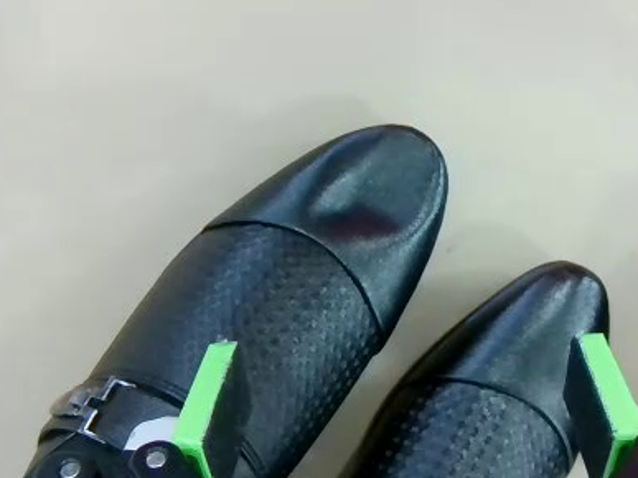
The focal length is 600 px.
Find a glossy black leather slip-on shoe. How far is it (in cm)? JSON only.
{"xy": [302, 276], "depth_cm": 20.7}
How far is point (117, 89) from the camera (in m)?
0.251
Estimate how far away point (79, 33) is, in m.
0.251
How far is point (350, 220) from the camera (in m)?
0.221
